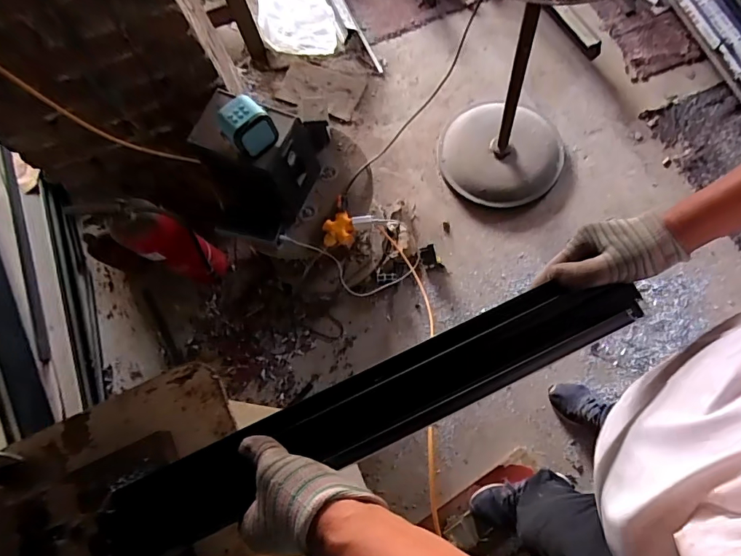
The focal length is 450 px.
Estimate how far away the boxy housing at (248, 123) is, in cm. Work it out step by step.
Opposite edges: (226, 102), (269, 151)
Physical size ~ 12.8 cm
Size in the image = sqrt((269 - 226)**2 + (151 - 102)**2) = 65 px
Distance = focal length * physical size / size in the image = 450 * 12.8 / 65 = 88.6 cm
